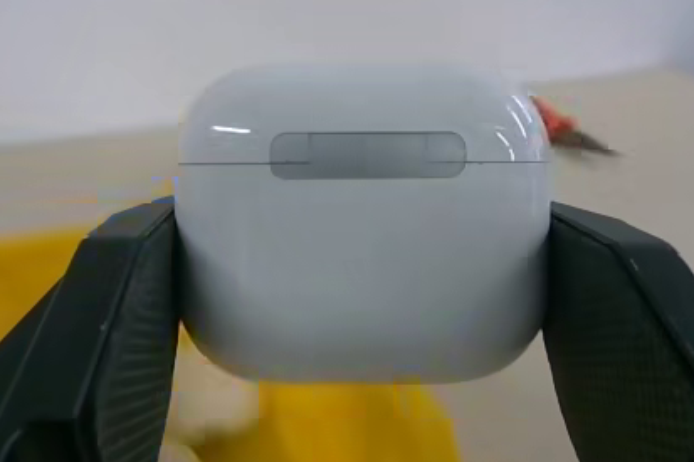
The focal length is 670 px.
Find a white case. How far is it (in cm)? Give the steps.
Pixel: (362, 219)
Edge pixels: (178, 224), (548, 224)
Apparent size = 548 - 178 = 370 px
Real size ~ 4.9 cm
Depth = focal length * real size / apparent size = 670 * 4.9 / 370 = 8.9 cm
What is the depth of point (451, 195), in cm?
8.7
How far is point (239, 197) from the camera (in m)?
0.087
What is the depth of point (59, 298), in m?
0.069
